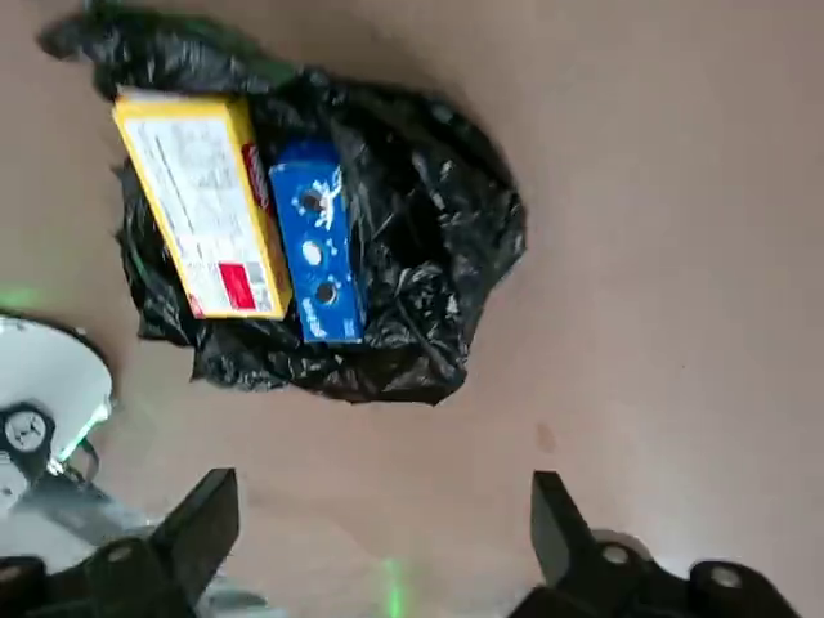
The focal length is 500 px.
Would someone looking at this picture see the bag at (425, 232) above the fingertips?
Yes.
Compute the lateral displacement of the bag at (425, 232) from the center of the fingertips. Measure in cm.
About 1.3 cm right.
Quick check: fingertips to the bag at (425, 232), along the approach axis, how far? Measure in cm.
Approx. 21.0 cm.
